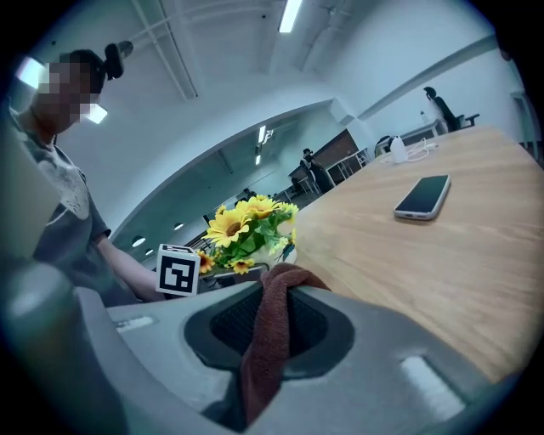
Prompt: How much more distant from the viewpoint is pixel 202,144 than pixel 365,178, in m? Format: JSON
Response: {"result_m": 1.34}

Prompt: Work out how far pixel 373,291 is from the camera's viewpoint. Answer in m. Format: JSON
Response: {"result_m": 0.12}

Prompt: does pixel 252,121 sit closer to the lens than pixel 302,265 does
Format: JSON
Response: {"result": false}

